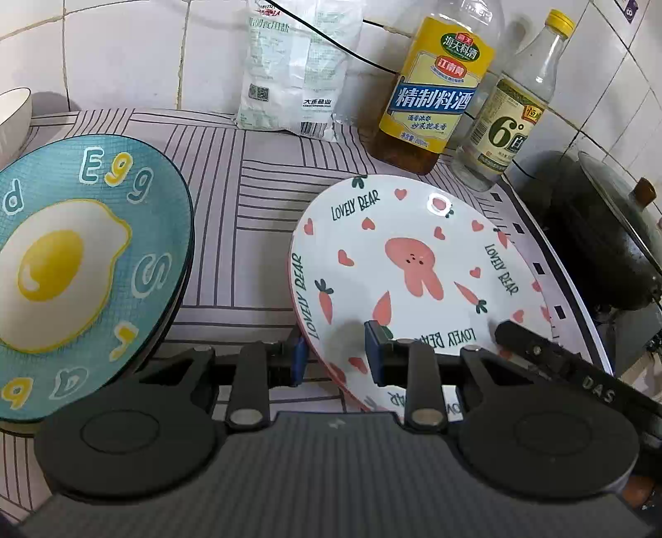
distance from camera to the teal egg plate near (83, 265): 13.5cm
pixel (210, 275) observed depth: 17.6cm
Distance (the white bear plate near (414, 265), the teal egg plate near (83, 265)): 21.5cm
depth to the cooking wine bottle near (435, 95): 24.9cm
